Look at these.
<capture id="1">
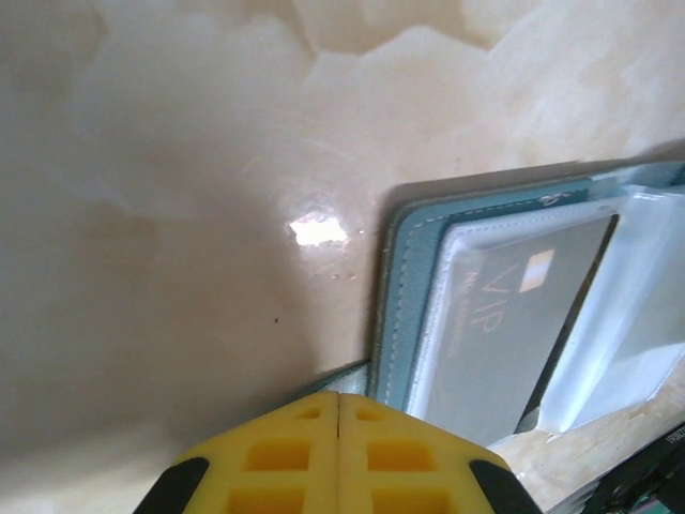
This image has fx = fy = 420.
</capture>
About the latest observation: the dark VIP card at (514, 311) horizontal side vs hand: Right.
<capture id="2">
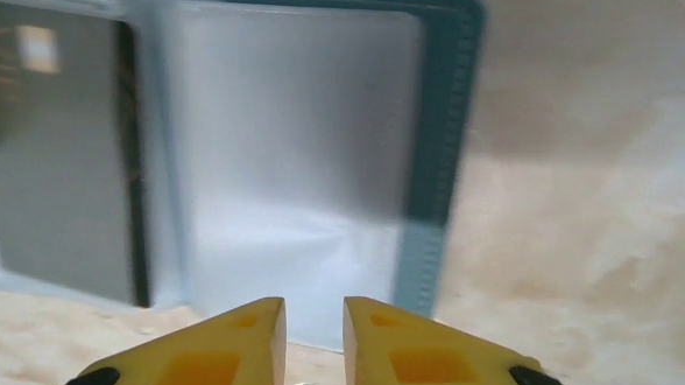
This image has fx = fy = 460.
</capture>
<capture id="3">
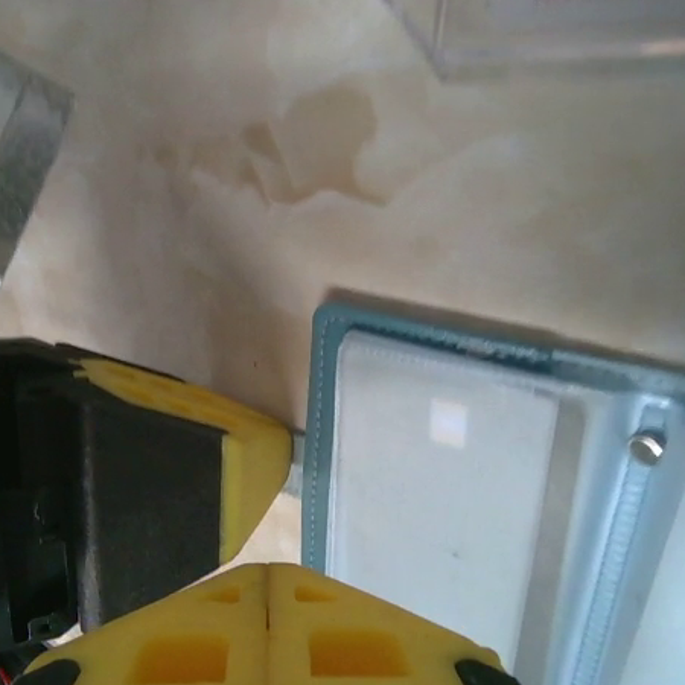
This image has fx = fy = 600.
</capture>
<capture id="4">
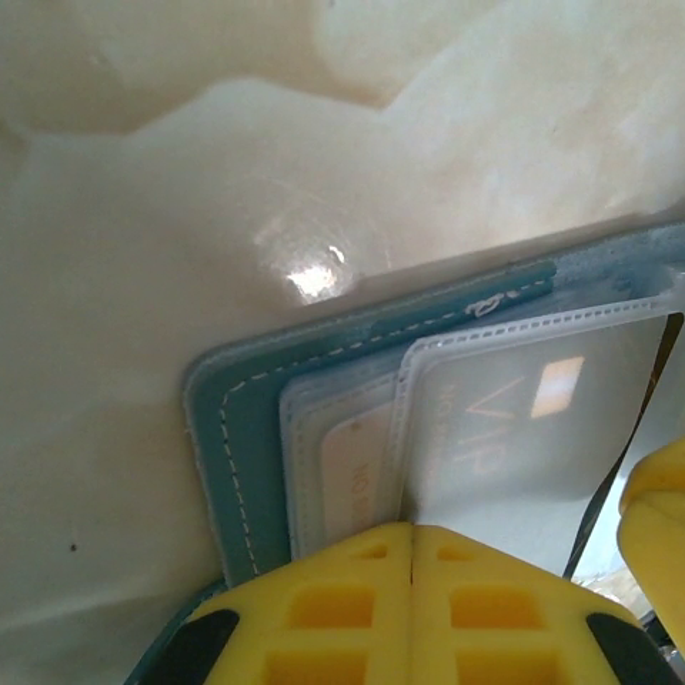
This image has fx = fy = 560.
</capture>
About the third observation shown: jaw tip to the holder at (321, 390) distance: 7.4 centimetres.
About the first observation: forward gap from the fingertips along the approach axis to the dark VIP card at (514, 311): 2.6 centimetres.
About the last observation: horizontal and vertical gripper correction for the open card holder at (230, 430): Left 2.2 centimetres, then up 3.4 centimetres.
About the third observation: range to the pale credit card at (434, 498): 14.2 centimetres.
